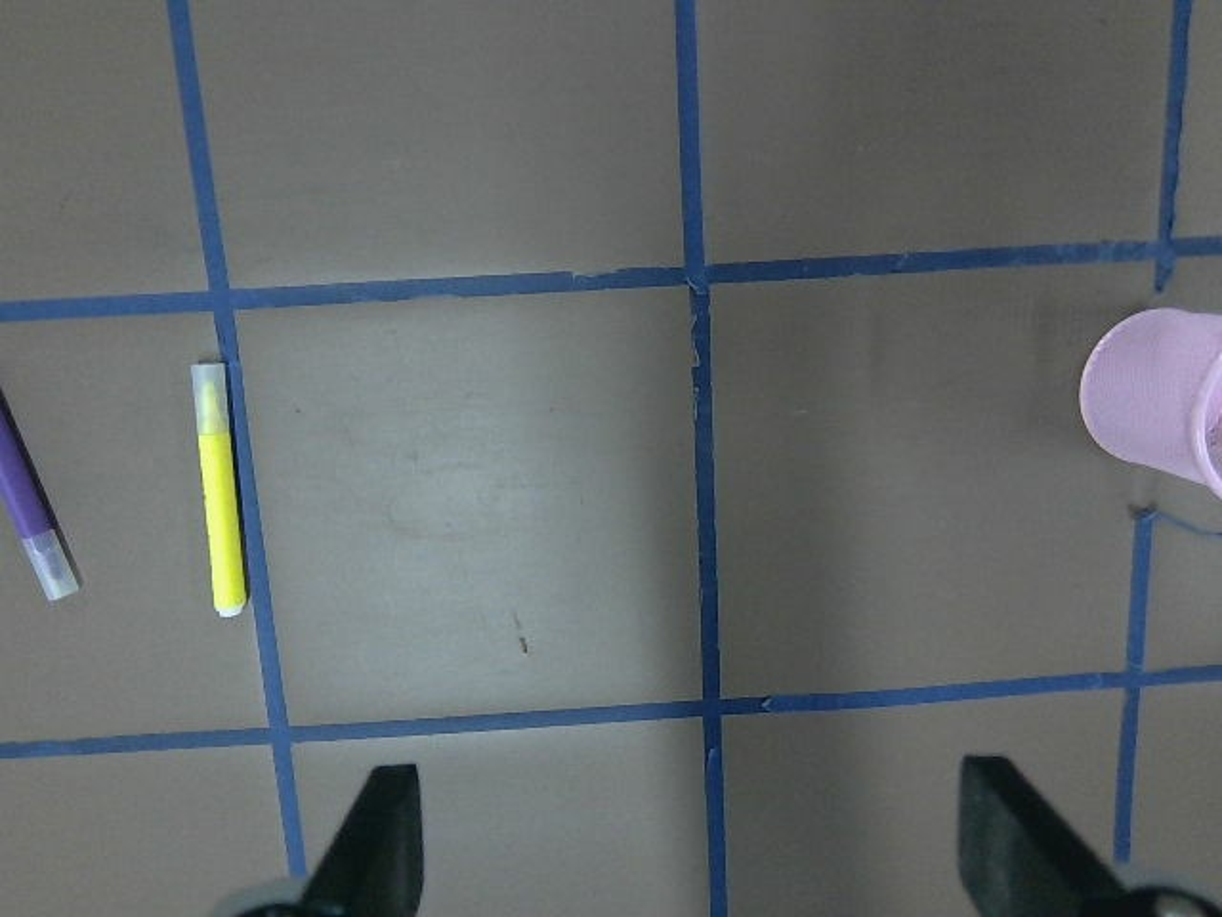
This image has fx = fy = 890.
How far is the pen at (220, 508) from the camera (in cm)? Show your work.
True span ≈ 13.3 cm
Opposite edges: (207, 363), (231, 616)
Span in the image = √((231 − 207)² + (616 − 363)²) = 254 px
Depth = focal length × true span ÷ span in the image = 890 × 13.3 ÷ 254 = 46.6 cm
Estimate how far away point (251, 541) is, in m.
0.471
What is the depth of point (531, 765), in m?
0.502
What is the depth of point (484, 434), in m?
0.464
